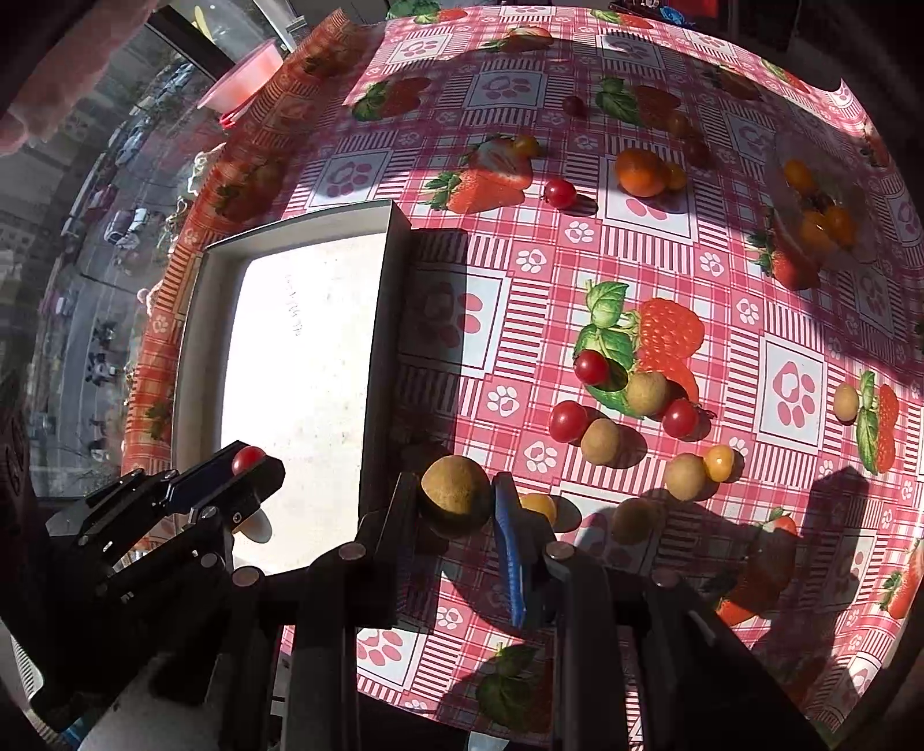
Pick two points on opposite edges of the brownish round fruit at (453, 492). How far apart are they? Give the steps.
Real span ~ 2.6 cm
Edges: (448, 456), (461, 536)
Apparent span = sqrt((461 - 448)**2 + (536 - 456)**2) = 81 px
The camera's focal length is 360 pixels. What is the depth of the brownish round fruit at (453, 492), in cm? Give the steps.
Distance = focal length * real span / apparent span = 360 * 2.6 / 81 = 11.6 cm
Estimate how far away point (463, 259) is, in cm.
22.8
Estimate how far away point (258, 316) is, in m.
0.267
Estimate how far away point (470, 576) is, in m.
0.205
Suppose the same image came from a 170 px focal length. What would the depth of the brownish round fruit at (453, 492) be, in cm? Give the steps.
Distance = focal length * real span / apparent span = 170 * 2.6 / 81 = 5.5 cm
